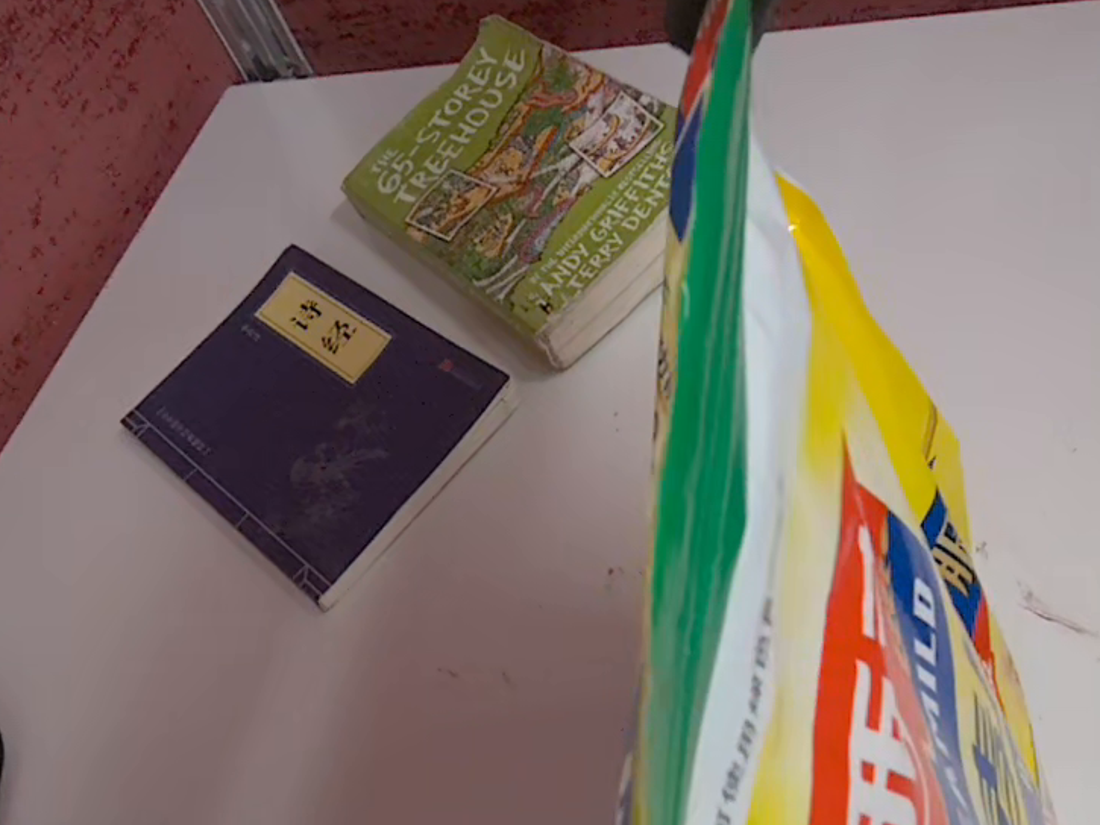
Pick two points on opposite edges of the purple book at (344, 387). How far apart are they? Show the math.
Real size: about 13.1 cm
Endpoints: (222, 519), (411, 316)
Size in the image = sqrt((411 - 222)^2 + (519 - 316)^2) = 277 px
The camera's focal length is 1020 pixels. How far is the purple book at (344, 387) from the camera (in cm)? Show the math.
Distance = focal length * real size / size in the image = 1020 * 13.1 / 277 = 48.2 cm
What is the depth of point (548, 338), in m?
0.47
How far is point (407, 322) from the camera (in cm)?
51.6
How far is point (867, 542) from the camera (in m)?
0.15
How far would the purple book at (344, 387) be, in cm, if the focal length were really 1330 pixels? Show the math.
Distance = focal length * real size / size in the image = 1330 * 13.1 / 277 = 62.9 cm
